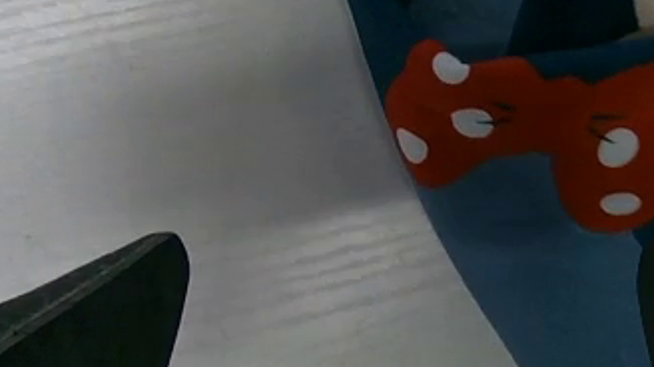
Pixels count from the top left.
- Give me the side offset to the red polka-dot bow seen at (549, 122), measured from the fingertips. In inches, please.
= 1.2 right
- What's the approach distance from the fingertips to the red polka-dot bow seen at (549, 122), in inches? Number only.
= 1.8
